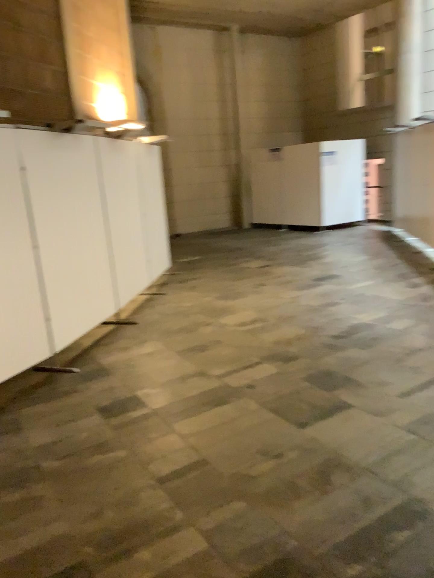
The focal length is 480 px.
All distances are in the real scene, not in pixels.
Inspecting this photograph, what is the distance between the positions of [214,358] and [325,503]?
6.27 ft

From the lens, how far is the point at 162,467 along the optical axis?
2592 mm

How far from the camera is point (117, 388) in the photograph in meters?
3.61

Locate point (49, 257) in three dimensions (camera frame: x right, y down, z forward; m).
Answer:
(-1.38, -0.25, 3.97)

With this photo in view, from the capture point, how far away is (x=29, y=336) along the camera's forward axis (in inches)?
149

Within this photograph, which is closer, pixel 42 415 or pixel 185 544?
pixel 185 544

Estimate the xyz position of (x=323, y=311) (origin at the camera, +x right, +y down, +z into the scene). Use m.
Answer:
(1.08, 0.25, 4.97)

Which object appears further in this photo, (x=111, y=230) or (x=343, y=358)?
(x=111, y=230)

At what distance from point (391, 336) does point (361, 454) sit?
1837mm

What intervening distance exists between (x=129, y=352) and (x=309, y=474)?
2279mm

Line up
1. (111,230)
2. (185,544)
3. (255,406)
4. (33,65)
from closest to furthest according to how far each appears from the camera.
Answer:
(185,544) < (255,406) < (33,65) < (111,230)

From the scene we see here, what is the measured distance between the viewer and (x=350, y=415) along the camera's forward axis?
9.75 ft

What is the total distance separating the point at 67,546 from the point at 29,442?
100 cm

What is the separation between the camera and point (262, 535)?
6.77 feet

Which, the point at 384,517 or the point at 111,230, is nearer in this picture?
the point at 384,517

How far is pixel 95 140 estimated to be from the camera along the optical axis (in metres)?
4.67

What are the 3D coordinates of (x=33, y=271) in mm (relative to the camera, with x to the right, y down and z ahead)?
(-1440, -128, 3789)

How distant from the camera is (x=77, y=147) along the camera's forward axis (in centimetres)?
437

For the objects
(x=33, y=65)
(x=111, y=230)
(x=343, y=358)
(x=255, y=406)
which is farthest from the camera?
(x=111, y=230)

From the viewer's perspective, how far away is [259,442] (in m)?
2.76

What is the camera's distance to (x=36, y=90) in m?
4.30

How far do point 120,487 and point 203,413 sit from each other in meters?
0.82

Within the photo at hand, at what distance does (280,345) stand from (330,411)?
1.20 metres
